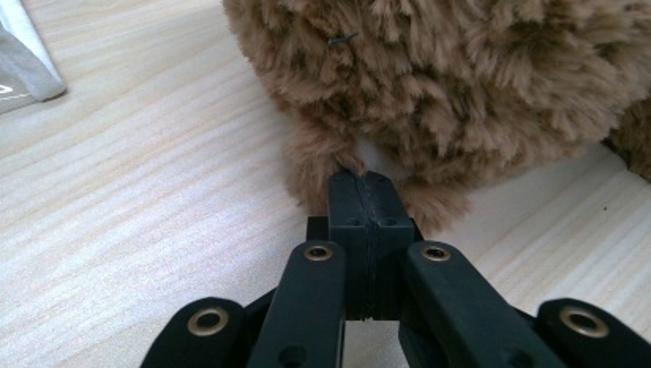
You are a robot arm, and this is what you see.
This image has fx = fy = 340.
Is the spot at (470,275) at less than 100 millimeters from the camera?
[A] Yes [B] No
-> [A] Yes
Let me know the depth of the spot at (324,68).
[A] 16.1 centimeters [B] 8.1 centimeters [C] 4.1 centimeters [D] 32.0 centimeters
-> [B] 8.1 centimeters
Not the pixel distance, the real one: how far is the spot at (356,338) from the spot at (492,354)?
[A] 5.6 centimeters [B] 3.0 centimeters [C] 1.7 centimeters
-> [A] 5.6 centimeters
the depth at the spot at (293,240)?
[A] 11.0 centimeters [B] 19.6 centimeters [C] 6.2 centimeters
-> [A] 11.0 centimeters
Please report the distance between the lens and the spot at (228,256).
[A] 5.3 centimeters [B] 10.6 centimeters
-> [B] 10.6 centimeters
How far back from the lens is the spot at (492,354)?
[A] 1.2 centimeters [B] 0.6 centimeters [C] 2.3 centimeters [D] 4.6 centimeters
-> [D] 4.6 centimeters
